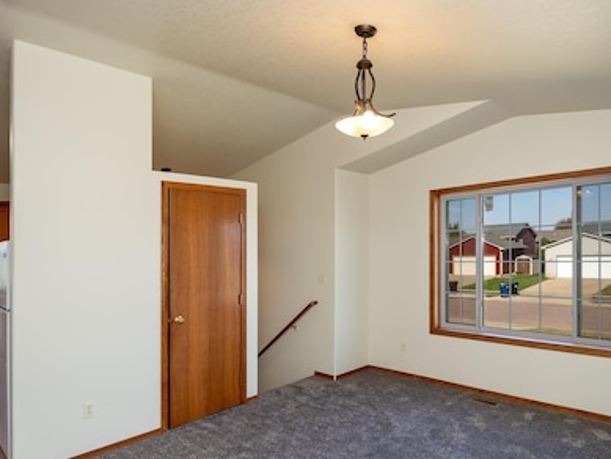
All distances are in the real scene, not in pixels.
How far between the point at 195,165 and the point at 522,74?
4120 mm

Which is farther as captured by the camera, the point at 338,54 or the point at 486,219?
the point at 486,219

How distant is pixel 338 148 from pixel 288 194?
98cm

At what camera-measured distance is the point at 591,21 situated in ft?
7.12

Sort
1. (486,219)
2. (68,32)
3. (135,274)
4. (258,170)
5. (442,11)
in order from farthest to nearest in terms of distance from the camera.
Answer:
(258,170), (486,219), (135,274), (68,32), (442,11)

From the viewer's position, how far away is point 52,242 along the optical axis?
10.3ft

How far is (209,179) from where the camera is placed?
4059 mm

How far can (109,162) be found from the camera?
3425 mm

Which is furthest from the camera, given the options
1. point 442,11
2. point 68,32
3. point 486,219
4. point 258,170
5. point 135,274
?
point 258,170

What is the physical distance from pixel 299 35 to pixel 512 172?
2.65 meters

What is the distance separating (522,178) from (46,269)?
4.14 meters

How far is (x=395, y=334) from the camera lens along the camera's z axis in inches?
203

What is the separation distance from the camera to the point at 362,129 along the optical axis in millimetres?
2655

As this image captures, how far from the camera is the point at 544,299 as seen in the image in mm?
4113

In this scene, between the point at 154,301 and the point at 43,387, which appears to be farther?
the point at 154,301

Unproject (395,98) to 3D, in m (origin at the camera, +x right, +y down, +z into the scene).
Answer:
(0.83, -1.19, 3.92)

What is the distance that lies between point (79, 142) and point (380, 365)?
4028 millimetres

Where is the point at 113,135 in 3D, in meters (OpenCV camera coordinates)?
(-1.44, -0.71, 3.46)

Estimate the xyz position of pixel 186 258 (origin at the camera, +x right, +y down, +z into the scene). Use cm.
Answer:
(-103, 26, 388)

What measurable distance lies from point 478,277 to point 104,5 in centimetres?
407

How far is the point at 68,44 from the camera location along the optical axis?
311cm

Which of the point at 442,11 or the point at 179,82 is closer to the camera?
the point at 442,11

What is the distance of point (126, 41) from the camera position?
10.1ft
